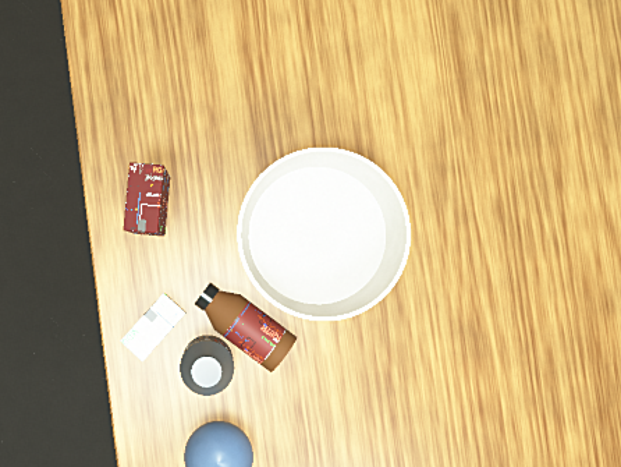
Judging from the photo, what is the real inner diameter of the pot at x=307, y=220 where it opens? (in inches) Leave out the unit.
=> 7
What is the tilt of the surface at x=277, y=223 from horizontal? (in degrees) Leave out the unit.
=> 0
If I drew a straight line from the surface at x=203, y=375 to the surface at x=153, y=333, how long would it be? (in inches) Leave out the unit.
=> 5
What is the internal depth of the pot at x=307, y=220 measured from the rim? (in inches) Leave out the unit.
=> 3
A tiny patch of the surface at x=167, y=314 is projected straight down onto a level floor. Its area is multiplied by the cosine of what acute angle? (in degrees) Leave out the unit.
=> 0
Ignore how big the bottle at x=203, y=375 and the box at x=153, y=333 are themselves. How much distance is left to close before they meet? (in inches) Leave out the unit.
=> 1
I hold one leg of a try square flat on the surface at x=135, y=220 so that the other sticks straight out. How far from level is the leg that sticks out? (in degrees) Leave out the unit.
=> 90
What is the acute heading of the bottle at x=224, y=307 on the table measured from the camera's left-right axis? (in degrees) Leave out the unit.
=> 37
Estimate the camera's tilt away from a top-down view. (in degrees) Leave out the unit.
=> 5
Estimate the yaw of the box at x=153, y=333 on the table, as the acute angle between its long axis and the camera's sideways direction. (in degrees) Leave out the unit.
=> 48
